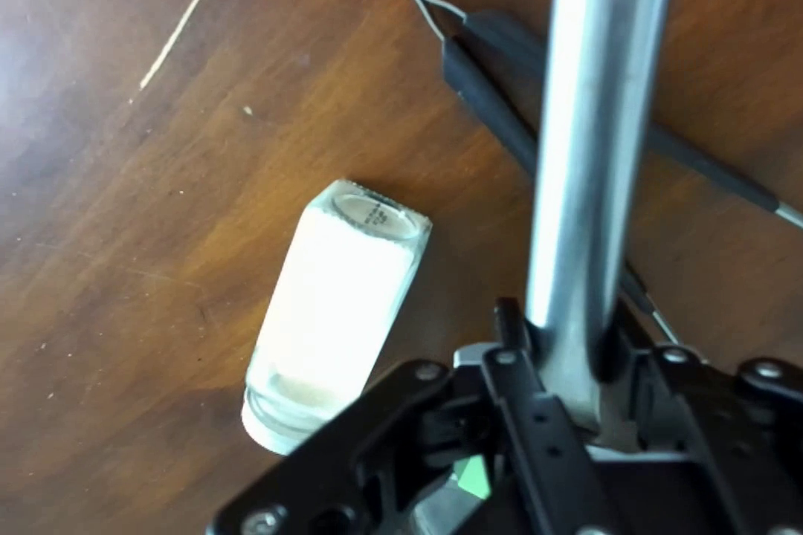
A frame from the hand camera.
[request] Let me know the length of the squarish jar.
[reply] Roughly 111 mm at its longest.
[request] Quick check: width of the squarish jar?
[reply] About 43 mm.
